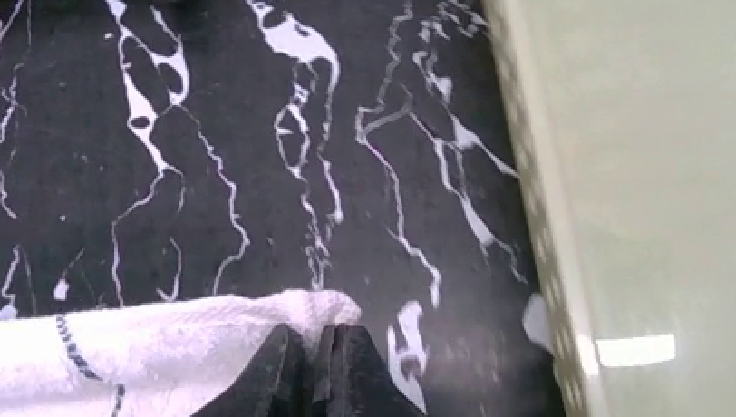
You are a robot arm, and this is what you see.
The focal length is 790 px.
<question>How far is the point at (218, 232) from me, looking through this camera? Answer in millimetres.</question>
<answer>273 millimeters</answer>
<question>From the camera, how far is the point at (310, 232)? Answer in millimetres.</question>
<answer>270 millimeters</answer>
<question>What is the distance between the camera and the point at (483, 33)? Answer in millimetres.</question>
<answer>284 millimeters</answer>
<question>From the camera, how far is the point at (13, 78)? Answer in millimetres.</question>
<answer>293 millimeters</answer>
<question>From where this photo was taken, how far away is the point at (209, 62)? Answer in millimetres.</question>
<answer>289 millimeters</answer>
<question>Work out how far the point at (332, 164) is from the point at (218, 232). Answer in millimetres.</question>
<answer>46 millimeters</answer>
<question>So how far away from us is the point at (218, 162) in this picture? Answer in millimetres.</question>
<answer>279 millimeters</answer>
